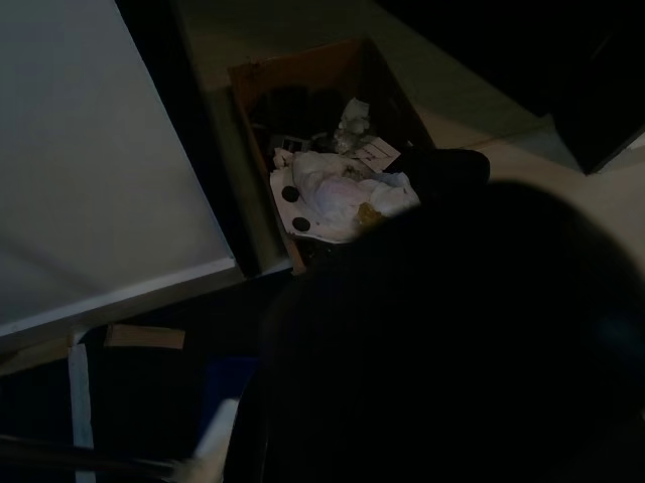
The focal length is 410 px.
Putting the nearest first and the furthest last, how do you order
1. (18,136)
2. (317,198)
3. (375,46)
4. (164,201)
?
(18,136), (164,201), (317,198), (375,46)

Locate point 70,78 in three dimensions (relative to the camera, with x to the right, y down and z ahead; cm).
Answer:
(-19.3, -12.3, 31.7)

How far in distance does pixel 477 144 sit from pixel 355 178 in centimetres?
41.4

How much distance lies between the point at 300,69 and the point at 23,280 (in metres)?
0.626

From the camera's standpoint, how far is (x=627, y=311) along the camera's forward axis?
0.413ft

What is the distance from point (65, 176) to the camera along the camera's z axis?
41.1 centimetres

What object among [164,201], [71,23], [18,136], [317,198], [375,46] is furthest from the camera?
[375,46]

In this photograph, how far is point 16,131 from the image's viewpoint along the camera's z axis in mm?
345

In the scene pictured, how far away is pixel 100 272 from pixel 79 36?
1.350 ft

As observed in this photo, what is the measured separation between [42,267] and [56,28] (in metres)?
0.376

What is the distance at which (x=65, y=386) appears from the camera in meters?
0.722

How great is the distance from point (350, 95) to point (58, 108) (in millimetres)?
701

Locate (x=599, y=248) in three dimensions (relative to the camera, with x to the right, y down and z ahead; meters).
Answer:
(0.097, 0.004, 0.142)

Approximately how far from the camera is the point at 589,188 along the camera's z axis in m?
0.924

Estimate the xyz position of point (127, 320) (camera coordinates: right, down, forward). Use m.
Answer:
(-0.359, 0.156, 0.765)

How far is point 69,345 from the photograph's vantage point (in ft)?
2.456

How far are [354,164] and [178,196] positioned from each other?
0.336 metres

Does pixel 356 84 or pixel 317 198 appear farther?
pixel 356 84

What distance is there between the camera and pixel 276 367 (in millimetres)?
104

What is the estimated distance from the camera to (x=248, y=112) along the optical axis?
89.9 cm

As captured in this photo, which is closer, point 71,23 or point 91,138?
point 71,23

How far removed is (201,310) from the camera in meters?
0.776
